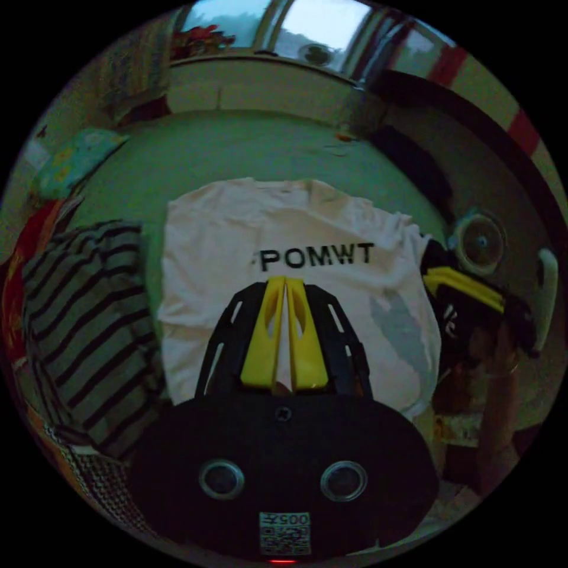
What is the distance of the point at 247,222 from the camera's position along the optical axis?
466 mm

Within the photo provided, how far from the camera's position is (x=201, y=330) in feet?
1.108

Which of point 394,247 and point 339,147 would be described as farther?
point 339,147

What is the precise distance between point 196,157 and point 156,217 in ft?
1.412

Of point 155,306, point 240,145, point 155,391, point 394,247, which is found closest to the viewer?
point 155,391

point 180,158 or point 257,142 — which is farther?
point 257,142

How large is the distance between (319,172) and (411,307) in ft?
2.471

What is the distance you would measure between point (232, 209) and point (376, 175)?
3.425 ft

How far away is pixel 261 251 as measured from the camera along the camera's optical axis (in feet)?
1.486

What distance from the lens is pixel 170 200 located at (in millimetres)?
458

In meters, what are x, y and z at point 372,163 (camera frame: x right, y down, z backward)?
(0.688, -1.005, -0.992)

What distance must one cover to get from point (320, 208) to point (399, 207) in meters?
0.624

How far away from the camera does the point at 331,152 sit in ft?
2.874

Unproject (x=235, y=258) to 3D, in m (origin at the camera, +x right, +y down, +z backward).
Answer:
(-0.137, -0.082, -0.427)

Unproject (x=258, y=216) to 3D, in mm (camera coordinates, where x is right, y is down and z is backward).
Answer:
(-85, -222, -479)

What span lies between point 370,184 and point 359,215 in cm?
43.6

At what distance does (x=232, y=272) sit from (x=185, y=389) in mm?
302

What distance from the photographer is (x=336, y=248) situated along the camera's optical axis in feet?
1.630

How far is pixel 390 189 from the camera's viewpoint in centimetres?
85.6

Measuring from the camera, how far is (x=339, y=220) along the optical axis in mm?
555

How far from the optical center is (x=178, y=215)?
1.372 ft

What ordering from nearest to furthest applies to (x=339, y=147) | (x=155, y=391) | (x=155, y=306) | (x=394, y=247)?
(x=155, y=391) → (x=155, y=306) → (x=394, y=247) → (x=339, y=147)

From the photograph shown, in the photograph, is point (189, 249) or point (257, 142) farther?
point (257, 142)
